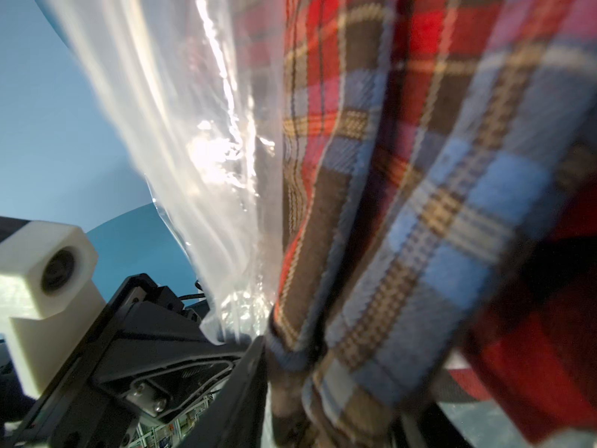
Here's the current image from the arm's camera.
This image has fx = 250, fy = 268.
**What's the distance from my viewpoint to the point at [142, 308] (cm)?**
16.9cm.

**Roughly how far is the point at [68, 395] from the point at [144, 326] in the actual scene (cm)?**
4.0cm.

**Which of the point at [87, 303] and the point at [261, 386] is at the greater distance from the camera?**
The point at [87, 303].

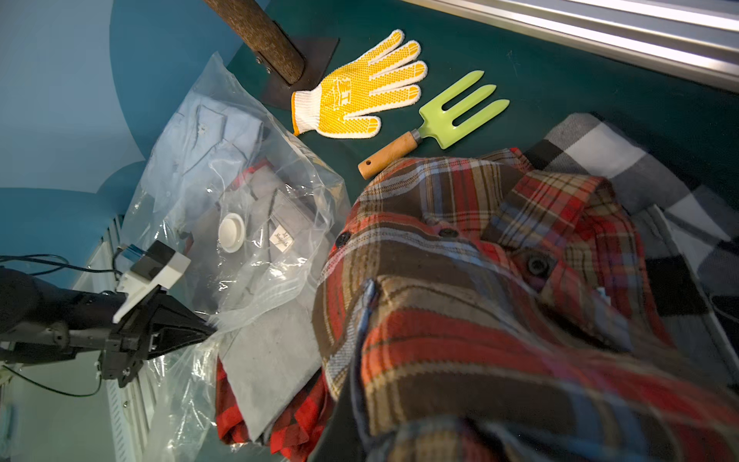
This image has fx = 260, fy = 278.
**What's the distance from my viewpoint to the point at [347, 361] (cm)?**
10.1cm.

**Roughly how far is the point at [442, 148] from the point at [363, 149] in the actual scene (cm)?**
11.7cm.

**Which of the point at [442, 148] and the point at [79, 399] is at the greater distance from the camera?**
The point at [79, 399].

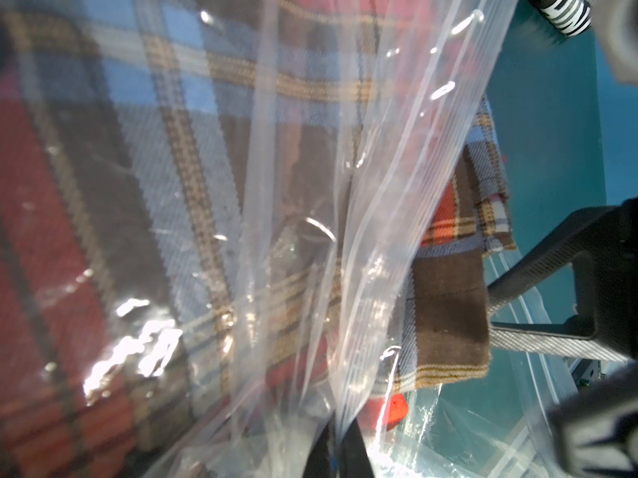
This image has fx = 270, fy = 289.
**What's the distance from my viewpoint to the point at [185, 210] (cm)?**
8.0cm.

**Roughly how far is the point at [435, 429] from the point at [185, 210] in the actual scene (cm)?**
20.9cm.

